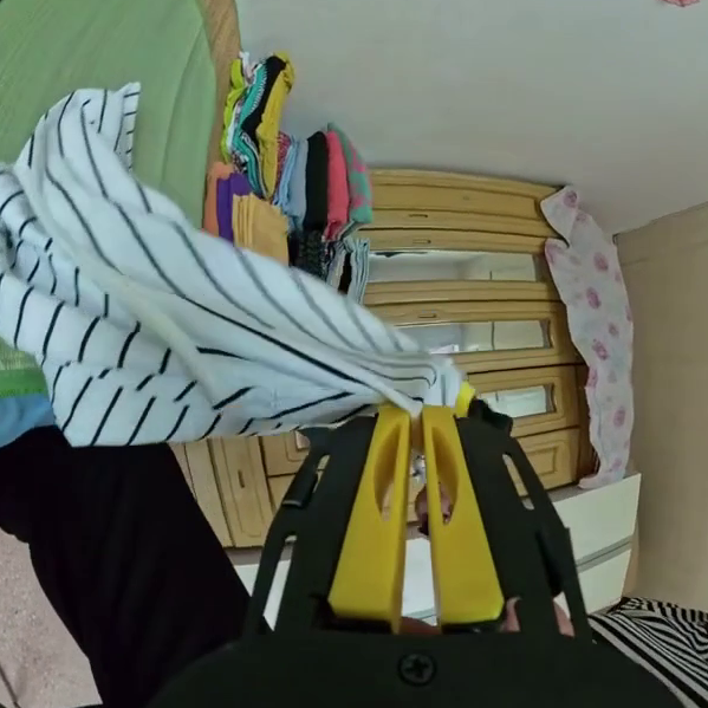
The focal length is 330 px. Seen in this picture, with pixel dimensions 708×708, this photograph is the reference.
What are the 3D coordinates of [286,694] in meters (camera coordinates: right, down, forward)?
(-0.015, 0.054, 0.035)

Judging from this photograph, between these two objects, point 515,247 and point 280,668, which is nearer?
point 280,668

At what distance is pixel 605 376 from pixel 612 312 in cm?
37.3

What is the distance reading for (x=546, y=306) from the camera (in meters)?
1.428

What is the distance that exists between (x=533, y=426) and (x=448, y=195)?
1160 millimetres

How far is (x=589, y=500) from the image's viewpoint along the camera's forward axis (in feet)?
4.451

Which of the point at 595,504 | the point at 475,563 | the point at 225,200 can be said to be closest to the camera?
the point at 475,563

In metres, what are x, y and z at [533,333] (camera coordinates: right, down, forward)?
(0.839, -0.122, 1.433)

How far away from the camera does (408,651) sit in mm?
40

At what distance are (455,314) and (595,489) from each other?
122.9 centimetres

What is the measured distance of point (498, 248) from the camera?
1402 mm

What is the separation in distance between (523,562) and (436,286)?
53.72 inches

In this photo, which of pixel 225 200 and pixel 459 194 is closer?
pixel 225 200

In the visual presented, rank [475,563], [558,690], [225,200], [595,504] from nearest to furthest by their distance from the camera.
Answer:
1. [558,690]
2. [475,563]
3. [225,200]
4. [595,504]

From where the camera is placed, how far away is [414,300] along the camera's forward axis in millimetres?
1336

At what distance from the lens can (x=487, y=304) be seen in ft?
4.543

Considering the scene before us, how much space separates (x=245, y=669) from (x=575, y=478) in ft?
6.348

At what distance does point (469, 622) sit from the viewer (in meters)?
0.049

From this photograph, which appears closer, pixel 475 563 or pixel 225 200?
pixel 475 563

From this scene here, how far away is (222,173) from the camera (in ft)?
2.060

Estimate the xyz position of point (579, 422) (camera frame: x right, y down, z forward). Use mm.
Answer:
(1179, 324, 1453)

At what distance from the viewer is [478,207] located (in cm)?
140.2

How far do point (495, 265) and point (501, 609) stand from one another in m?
1.562
